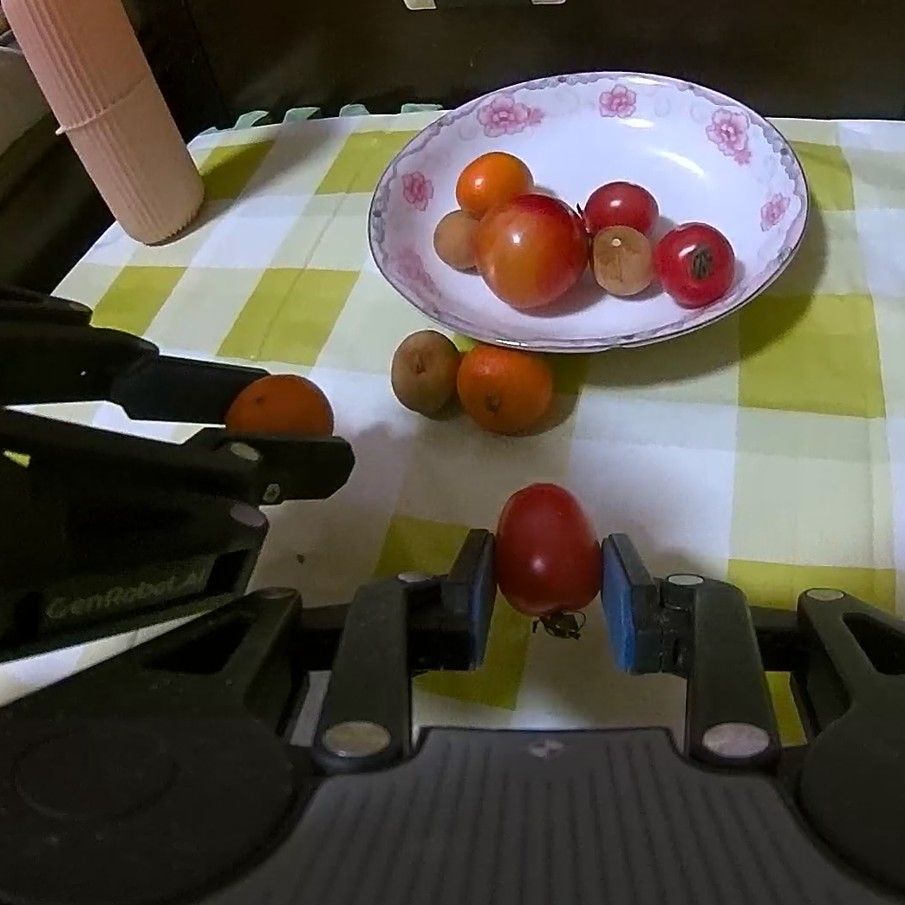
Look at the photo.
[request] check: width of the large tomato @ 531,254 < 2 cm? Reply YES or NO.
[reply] NO.
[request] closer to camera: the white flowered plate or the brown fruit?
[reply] The brown fruit.
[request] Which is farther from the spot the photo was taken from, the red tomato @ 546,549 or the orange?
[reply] The orange.
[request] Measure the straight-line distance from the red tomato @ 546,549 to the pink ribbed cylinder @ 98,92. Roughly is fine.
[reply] 32 cm.
